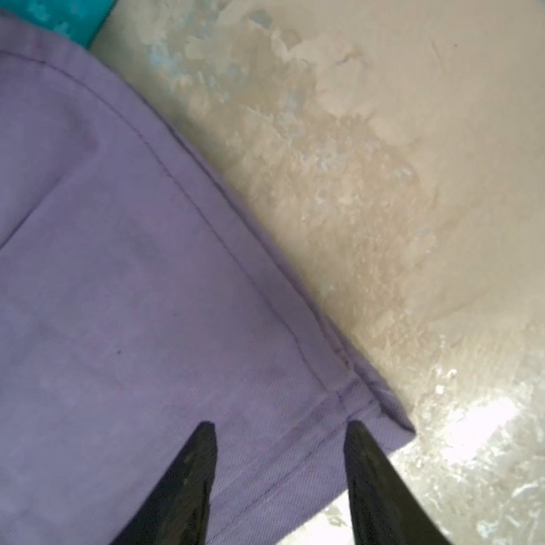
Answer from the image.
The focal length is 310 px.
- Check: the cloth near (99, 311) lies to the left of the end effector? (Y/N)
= Y.
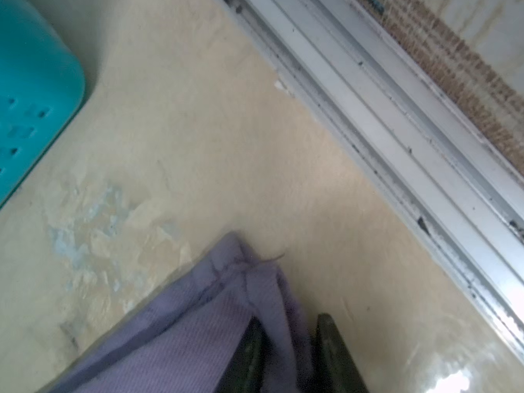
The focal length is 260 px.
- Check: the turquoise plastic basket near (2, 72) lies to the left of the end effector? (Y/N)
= Y.
